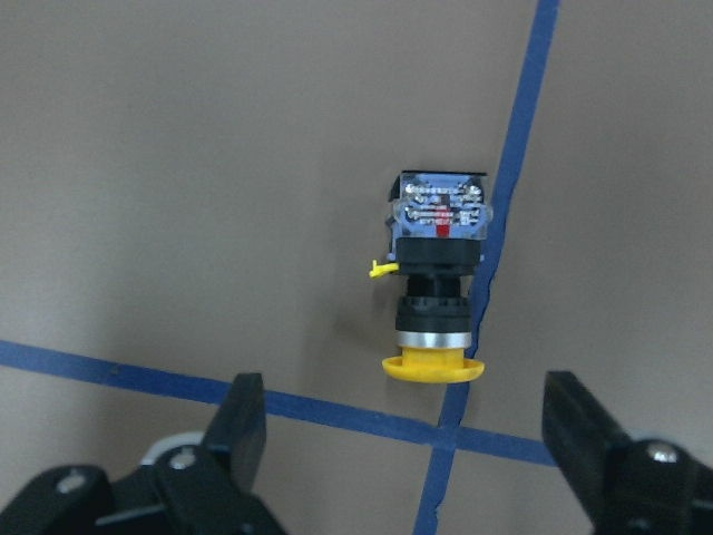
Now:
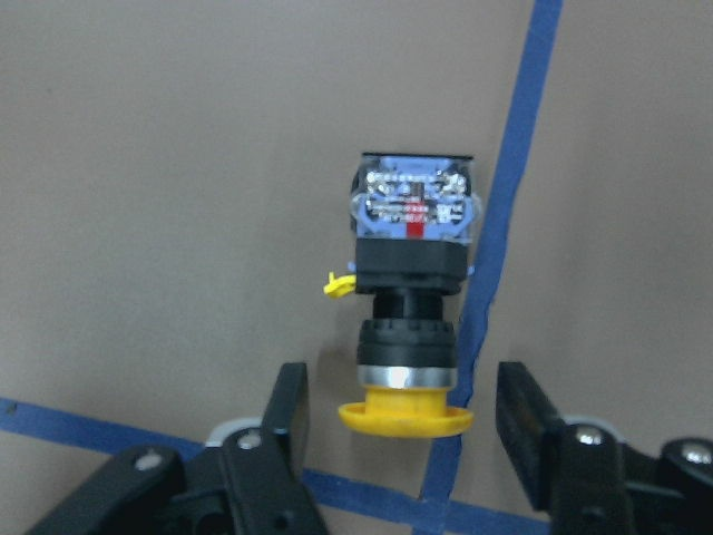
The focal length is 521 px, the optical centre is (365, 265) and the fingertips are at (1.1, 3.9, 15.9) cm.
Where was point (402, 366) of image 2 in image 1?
[433, 332]
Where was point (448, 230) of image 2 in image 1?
[467, 230]
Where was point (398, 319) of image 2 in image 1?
[430, 297]
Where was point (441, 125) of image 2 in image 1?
[454, 137]
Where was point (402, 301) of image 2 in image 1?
[432, 283]
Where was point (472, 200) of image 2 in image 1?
[486, 206]
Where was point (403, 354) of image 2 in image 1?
[434, 324]
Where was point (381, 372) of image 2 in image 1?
[416, 336]
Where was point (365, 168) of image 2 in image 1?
[404, 181]
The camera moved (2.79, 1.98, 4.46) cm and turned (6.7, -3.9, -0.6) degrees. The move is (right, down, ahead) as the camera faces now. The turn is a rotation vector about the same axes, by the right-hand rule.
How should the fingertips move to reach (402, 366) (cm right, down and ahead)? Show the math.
In image 1: (433, 332)
Lens distortion: small
Corrected for the turn = (433, 332) rotated by (-6.7, 3.9, 0.6) degrees = (470, 397)
Shift in x = 470 - 402 = 68 px
Pixels from centre = 470 - 365 = 105 px
Depth = (focal length · move right - pixels from centre · move ahead) / shift = (521 · 2.79 - 105 · 4.46) / 68 = (1453.59 - 468.3) / 68 = 985.29 / 68 = 14.5 cm
Right of the camera = (x - centre x) · depth / focal length = (402 - 365) · 14.5 / 521 = 1.0 cm
Down from the camera = (y - centre y) · depth / focal length = (366 - 265) · 14.5 / 521 = 2.8 cm
Offset = (right, down, depth) - fingertips = (1.0, 2.8, 14.5) - (1.1, 3.9, 15.9) = (-0.1, -1.1, -1.4) cm
Between the fingers? maybe
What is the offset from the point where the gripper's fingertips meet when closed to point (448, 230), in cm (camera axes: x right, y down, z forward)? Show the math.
In image 1: (467, 230)
Lens distortion: small
Corrected for the turn = (467, 230) rotated by (-6.7, 3.9, 0.6) degrees = (504, 292)
Shift in y = 292 - 230 = 62 px
Pixels from centre = 292 - 265 = 27 px
Depth = (focal length · move down - pixels from centre · move ahead) / shift = (521 · 1.98 - 27 · 4.46) / 62 = (1031.58 - 120.42) / 62 = 911.16 / 62 = 14.7 cm
Right of the camera = (x - centre x) · depth / focal length = (448 - 365) · 14.7 / 521 = 2.3 cm
Down from the camera = (y - centre y) · depth / focal length = (230 - 265) · 14.7 / 521 = -1.0 cm
Offset = (right, down, depth) - fingertips = (2.3, -1.0, 14.7) - (1.1, 3.9, 15.9) = (1.2, -4.9, -1.2) cm
Between the fingers? no
